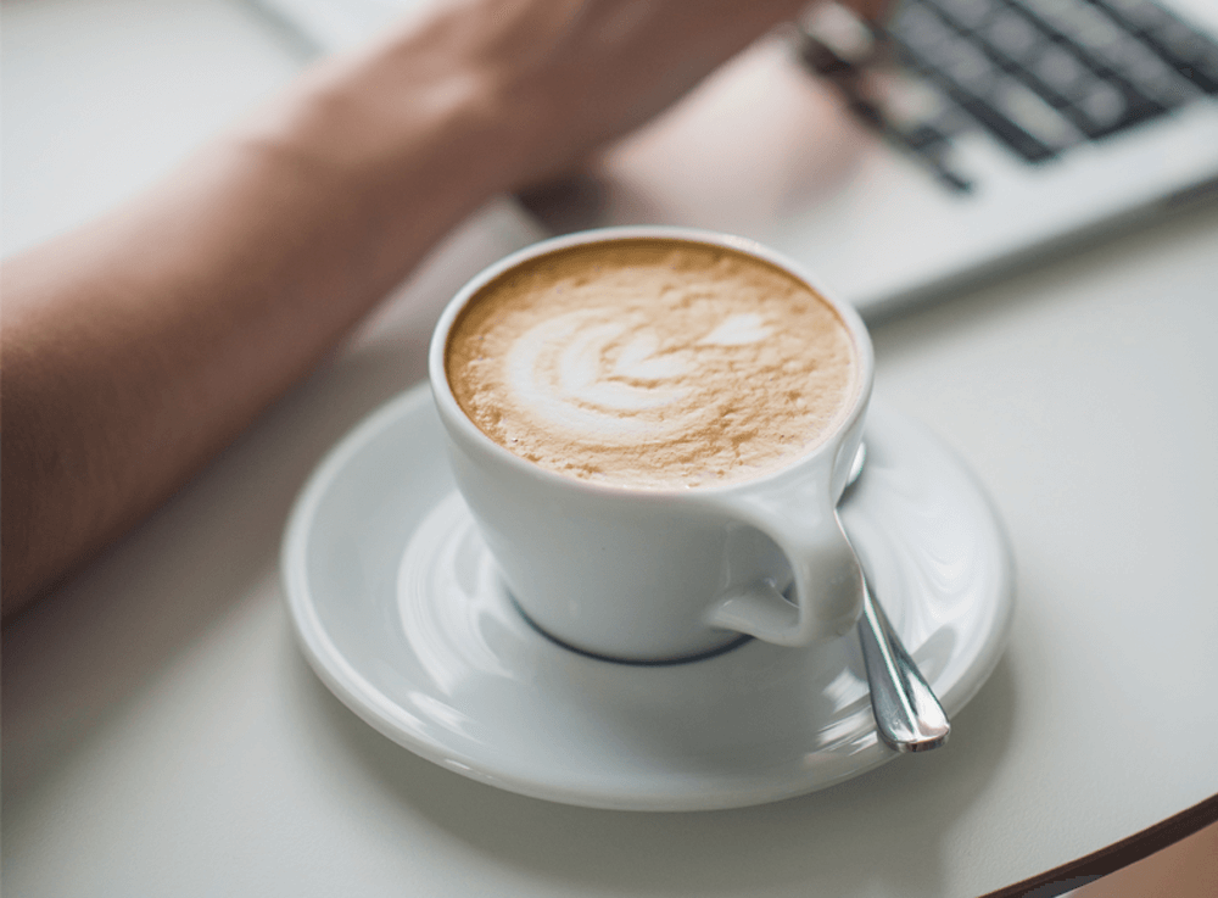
> Can you tell how far the white saucer is from the camera?
a) 30.3 cm
b) 14.2 cm
c) 64.7 cm
a
> Could you estimate how far pixel (679,639) is from the camera?
a) 17.2 cm
b) 31.4 cm
b
> what depth is the metal spoon at
a) 29.9 cm
b) 21.0 cm
c) 14.7 cm
d) 42.8 cm
a
> I'd like the distance from the camera to the white coffee cup.
a) 29.0 cm
b) 137.3 cm
c) 81.8 cm
d) 48.7 cm
a
> How far does the camera sit from pixel (1137,334)?
a) 41.8 cm
b) 81.9 cm
c) 160.6 cm
a
